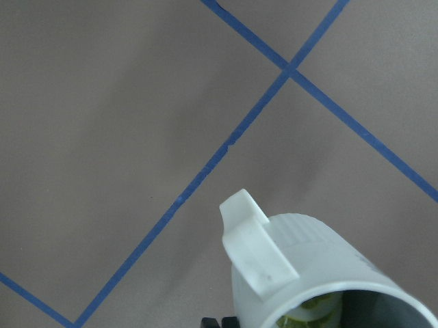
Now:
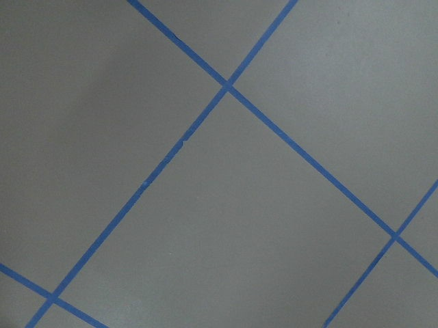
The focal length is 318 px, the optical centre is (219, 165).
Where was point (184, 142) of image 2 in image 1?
[229, 147]
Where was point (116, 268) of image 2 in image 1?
[144, 301]
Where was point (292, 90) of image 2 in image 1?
[385, 72]
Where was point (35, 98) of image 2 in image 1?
[48, 93]
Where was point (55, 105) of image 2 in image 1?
[71, 102]
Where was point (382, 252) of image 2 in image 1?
out of view
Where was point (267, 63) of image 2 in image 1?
[348, 35]
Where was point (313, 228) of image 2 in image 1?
[410, 267]
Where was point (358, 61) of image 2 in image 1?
out of view
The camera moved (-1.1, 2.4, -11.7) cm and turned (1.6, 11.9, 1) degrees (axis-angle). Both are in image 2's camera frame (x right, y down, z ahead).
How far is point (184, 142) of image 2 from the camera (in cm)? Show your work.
Match in image 1: (229, 147)
Lens distortion: small
Corrected for the turn = (229, 147) rotated by (-1.6, -11.9, -1) degrees = (162, 156)
Disparity in x = 162 - 184 = -22 px
Pixels from centre = 162 - 219 = -57 px
Depth = (focal length * move right - pixels from centre * move ahead) / disparity = (318 * (-1.1) - (-57) * (-11.7)) / (-22) = (-349.8 - 666.9) / (-22) = -1016.7 / (-22) = 46.2 cm
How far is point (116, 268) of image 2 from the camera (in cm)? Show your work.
Match in image 1: (144, 301)
Lens distortion: small
Corrected for the turn = (144, 301) rotated by (-1.6, -11.9, -1) degrees = (71, 324)
Disparity in y = 324 - 268 = 56 px
Pixels from centre = 324 - 165 = 159 px
Depth = (focal length * move down - pixels from centre * move ahead) / disparity = (318 * 2.4 - 159 * (-11.7)) / 56 = (763.2 - (-1860.3)) / 56 = 2623.5 / 56 = 46.8 cm
